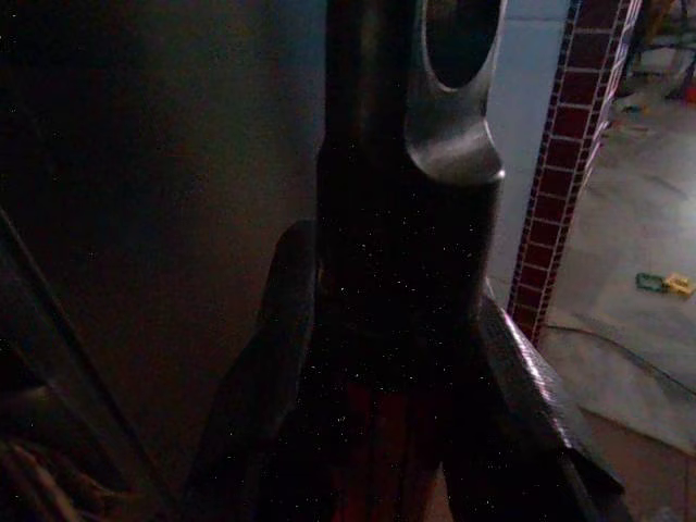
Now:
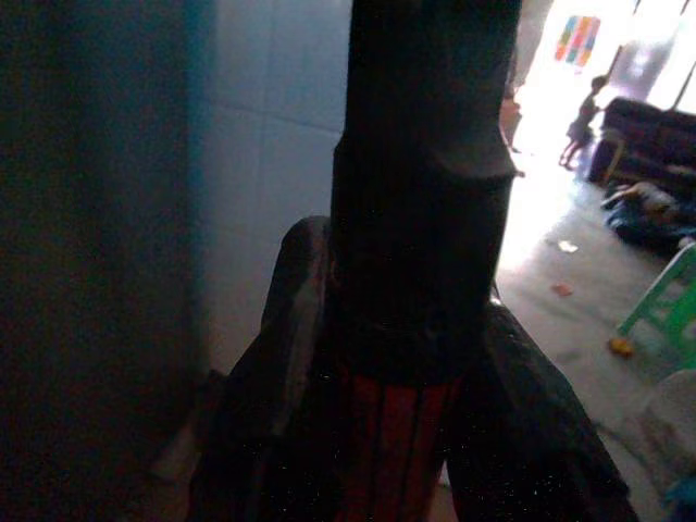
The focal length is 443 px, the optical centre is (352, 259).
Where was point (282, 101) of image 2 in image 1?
out of view
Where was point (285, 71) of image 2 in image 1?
out of view
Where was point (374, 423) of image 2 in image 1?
on the gripper
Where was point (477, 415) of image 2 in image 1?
on the gripper
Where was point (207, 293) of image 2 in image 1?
hidden
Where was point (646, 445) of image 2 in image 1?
out of view
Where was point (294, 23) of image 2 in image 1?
out of view
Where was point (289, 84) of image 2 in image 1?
out of view
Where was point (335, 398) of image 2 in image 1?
on the gripper
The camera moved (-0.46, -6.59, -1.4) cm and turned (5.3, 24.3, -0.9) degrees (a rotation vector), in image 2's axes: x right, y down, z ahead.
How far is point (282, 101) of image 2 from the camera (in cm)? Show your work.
Match in image 1: out of view, so can't triangulate
Depth ≈ 67.8 cm
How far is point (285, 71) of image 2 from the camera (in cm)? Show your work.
Match in image 1: out of view, so can't triangulate
Depth ≈ 65.7 cm
